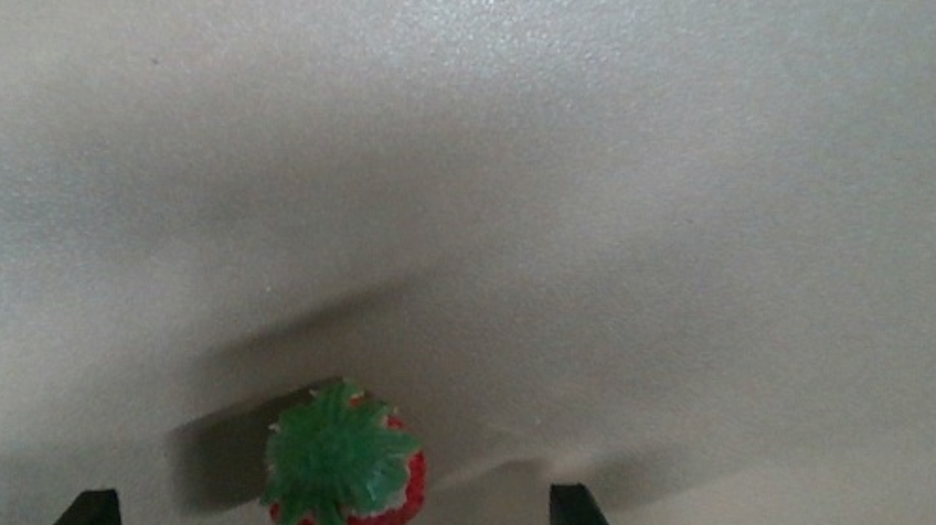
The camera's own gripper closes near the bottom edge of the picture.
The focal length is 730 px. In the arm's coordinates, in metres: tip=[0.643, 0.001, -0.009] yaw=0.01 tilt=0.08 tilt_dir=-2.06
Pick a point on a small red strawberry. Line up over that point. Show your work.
Small red strawberry: pixel (345, 460)
Going straight down, the gripper lands at: (337, 501)
Gap right in the picture ≈ 0.004 m
Gap up in the picture ≈ 0.023 m
Picture right, in the arm's axes = (cos(yaw), sin(yaw)) = (cos(0.01), sin(0.01)) = (1.000, 0.010)
Picture up, in the arm's axes = (-sin(yaw), cos(yaw)) = (-0.010, 1.000)
Move = gap right · picture right + gap up · picture up = 0.004 · (1.000, 0.010) + 0.023 · (-0.010, 1.000) = (0.004, 0.023) m
Goal = tip + move = (0.643, 0.001) + (0.004, 0.023) = (0.647, 0.024) m
Length of the move = √(0.004² + 0.023²) = 0.023 m
Lined up already (within 0.02 m)? 0.023 ≥ 0.02, so no
